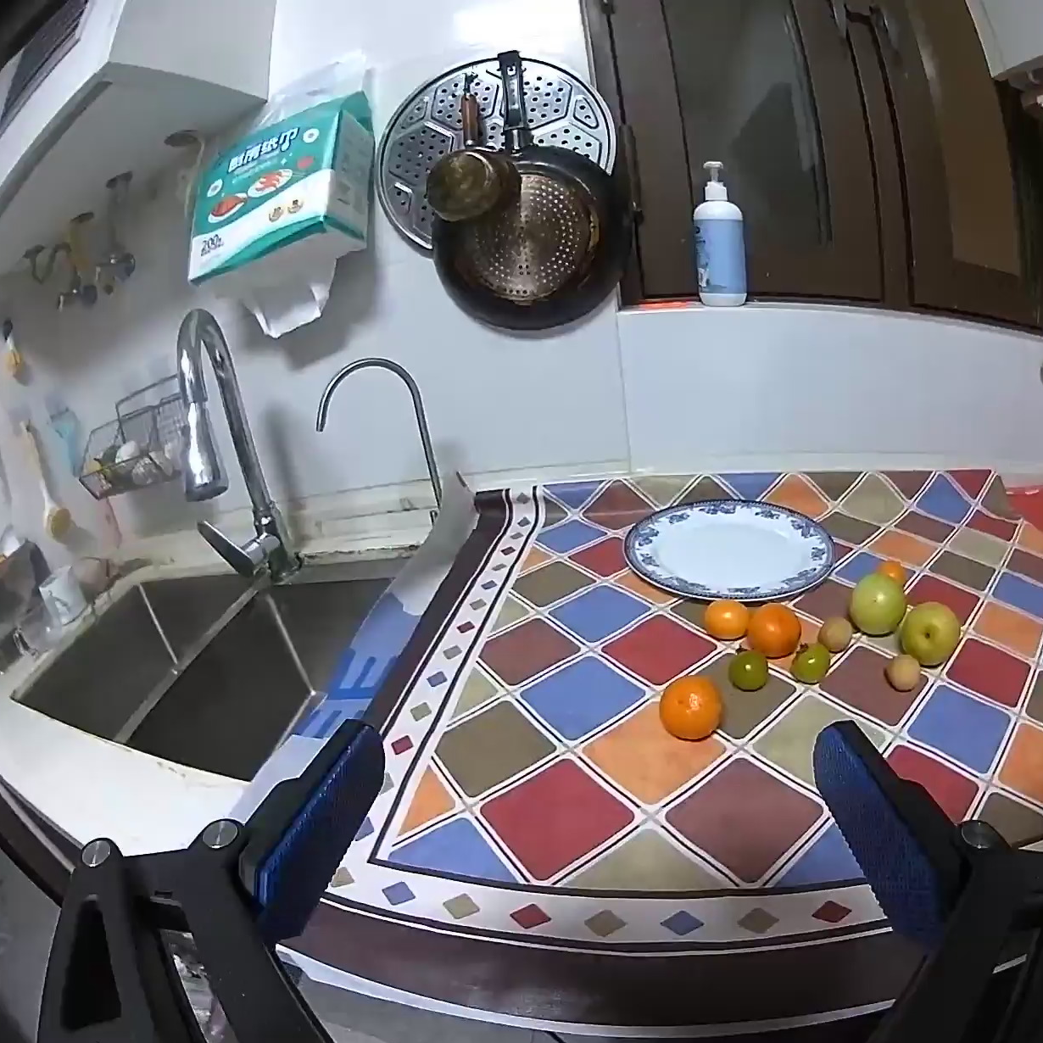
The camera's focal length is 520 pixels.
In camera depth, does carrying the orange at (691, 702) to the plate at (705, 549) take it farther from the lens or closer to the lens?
Farther

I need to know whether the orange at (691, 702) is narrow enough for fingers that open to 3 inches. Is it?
Yes

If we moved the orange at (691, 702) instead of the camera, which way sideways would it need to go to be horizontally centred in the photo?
Left

